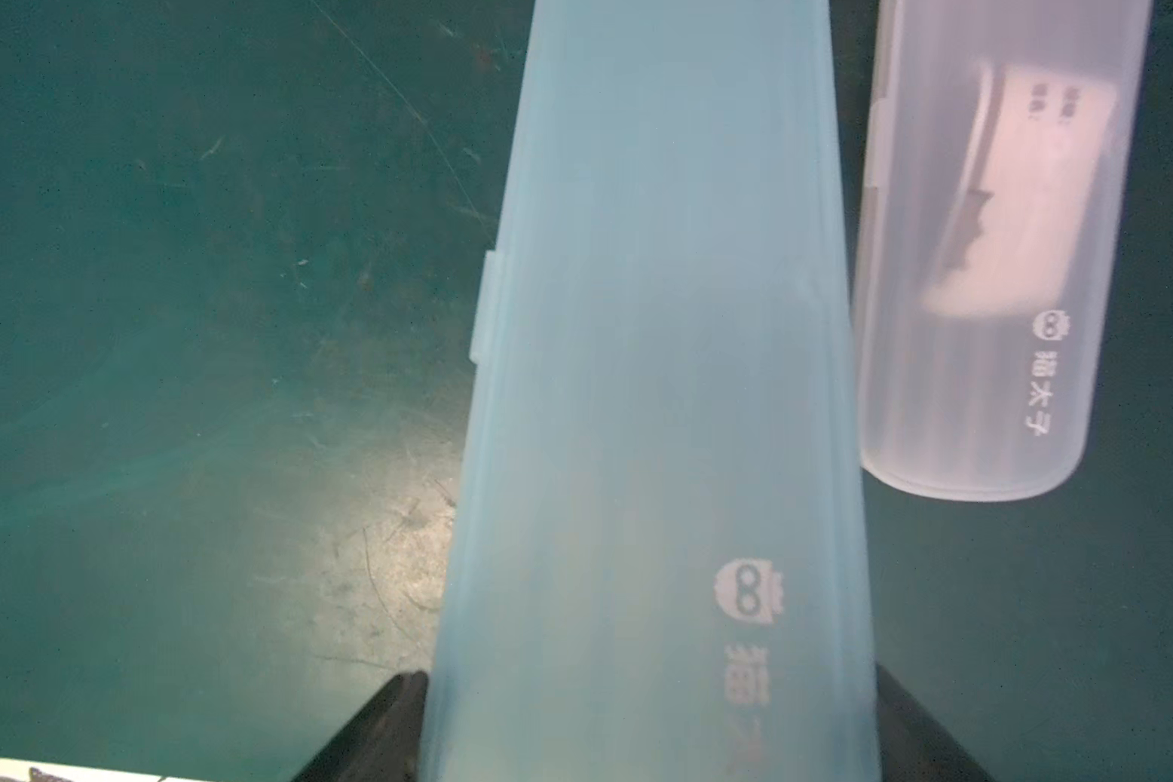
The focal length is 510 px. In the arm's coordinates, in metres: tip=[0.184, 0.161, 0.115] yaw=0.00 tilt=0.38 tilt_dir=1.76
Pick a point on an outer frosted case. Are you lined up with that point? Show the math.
Outer frosted case: pixel (1004, 88)
Going straight down, the gripper lands at: (637, 533)
Gap right in the picture: about 0.118 m
Gap up in the picture: about 0.145 m
Picture right, in the arm's axes = (cos(yaw), sin(yaw)) = (cos(0.00), sin(0.00)) = (1.000, 0.000)
Picture up, in the arm's axes = (-sin(yaw), cos(yaw)) = (0.000, 1.000)
Move = gap right * picture right + gap up * picture up = 0.118 * (1.000, 0.000) + 0.145 * (0.000, 1.000) = (0.118, 0.145) m
Target = tip + move = (0.184, 0.161) + (0.118, 0.145) = (0.302, 0.306) m
Length of the move = sqrt(0.118^2 + 0.145^2) = 0.187 m
Lined up (within 0.02 m)? 0.187 >= 0.02, so no
